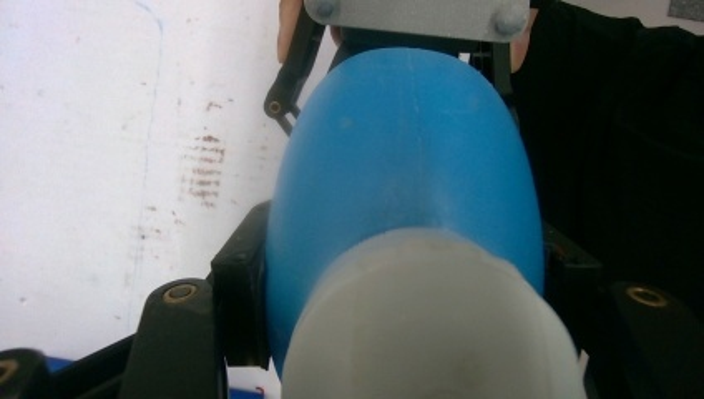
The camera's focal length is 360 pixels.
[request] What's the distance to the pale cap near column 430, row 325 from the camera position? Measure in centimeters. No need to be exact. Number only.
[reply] 5
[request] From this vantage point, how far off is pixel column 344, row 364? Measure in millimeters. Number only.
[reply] 50
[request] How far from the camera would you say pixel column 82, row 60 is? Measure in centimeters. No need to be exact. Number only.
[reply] 35
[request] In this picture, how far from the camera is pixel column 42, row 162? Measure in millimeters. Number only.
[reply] 365
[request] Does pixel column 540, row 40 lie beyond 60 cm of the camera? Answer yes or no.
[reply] No
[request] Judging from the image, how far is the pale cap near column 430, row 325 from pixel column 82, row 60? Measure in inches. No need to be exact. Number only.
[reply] 17
